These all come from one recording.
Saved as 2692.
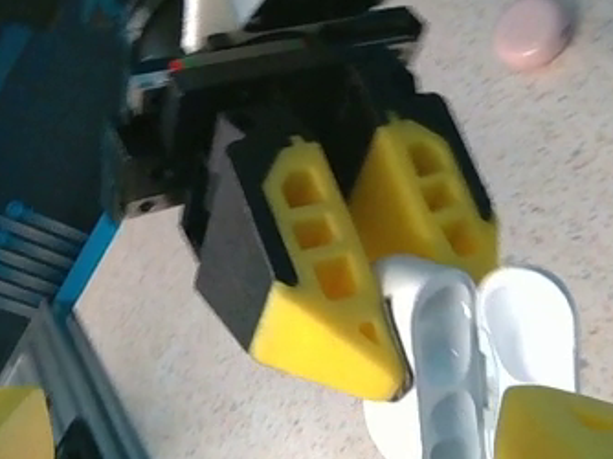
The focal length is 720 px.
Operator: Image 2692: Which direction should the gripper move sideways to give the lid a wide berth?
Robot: Left
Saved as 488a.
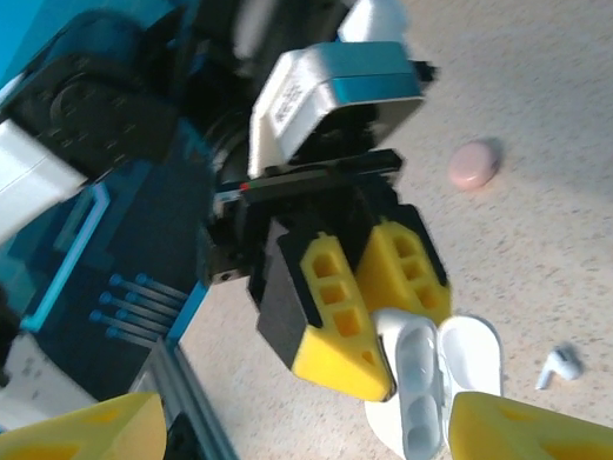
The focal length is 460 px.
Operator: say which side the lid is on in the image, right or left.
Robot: Right
